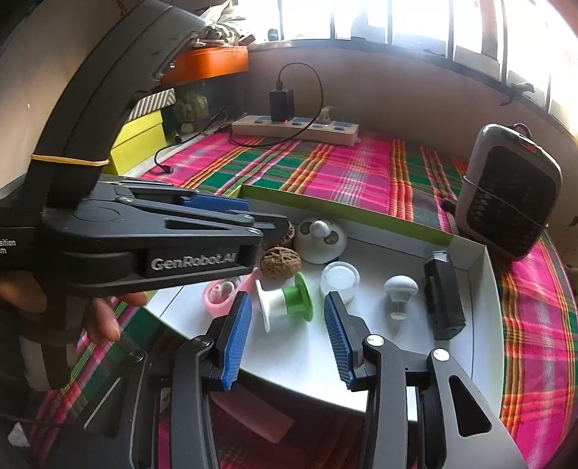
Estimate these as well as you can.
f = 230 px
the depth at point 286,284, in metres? 0.168 m
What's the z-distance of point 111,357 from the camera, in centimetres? 11.8 cm
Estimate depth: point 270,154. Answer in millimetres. 349 mm
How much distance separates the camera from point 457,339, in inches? 4.8 in
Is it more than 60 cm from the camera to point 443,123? nope
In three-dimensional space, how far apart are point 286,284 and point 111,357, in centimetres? 15.8 cm
